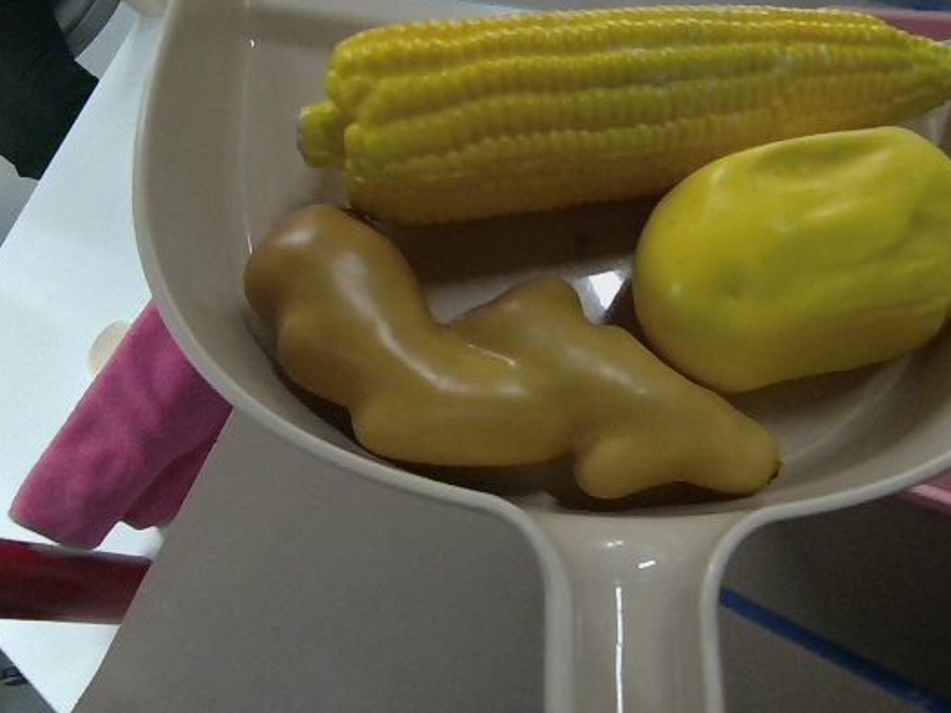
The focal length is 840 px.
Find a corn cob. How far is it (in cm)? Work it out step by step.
Location: (464, 118)
Edge pixels: (627, 7), (643, 194)
Apparent span = sqrt((643 - 627)^2 + (194 - 7)^2) = 188 px
Real span ≈ 4.6 cm
Depth = focal length * real span / apparent span = 840 * 4.6 / 188 = 20.6 cm
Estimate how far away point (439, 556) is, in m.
0.562
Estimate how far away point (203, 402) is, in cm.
73.3
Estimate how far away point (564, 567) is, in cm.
15.2
